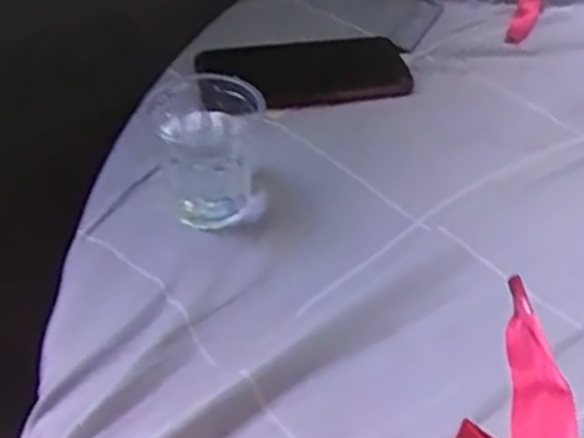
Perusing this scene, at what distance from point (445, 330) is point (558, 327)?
0.06m

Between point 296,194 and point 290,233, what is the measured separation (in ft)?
0.12

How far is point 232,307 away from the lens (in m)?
0.42

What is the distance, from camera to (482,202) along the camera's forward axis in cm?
48.9

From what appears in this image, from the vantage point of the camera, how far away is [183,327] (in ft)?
1.32

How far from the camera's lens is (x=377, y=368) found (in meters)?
0.40

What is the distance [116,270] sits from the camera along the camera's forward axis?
0.43 m

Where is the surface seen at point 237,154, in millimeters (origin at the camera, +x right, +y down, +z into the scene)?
(-37, -43, 496)

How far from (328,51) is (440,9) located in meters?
0.16

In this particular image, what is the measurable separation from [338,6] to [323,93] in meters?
0.15

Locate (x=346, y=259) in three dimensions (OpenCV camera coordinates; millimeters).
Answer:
(33, 24, 444)

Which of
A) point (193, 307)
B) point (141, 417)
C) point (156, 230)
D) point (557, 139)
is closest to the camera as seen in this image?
point (141, 417)

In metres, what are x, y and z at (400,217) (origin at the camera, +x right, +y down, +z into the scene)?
(0.070, -0.001, 0.481)

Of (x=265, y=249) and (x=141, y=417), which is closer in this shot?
(x=141, y=417)

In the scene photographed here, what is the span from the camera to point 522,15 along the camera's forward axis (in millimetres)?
668

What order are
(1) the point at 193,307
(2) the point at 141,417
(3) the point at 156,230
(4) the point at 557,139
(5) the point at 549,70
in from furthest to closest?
(5) the point at 549,70
(4) the point at 557,139
(3) the point at 156,230
(1) the point at 193,307
(2) the point at 141,417

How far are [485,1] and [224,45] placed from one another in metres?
0.26

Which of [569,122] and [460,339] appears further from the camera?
[569,122]

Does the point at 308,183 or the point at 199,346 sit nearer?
the point at 199,346

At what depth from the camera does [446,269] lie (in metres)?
0.44

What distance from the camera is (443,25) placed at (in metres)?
0.67

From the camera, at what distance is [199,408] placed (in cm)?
35.5
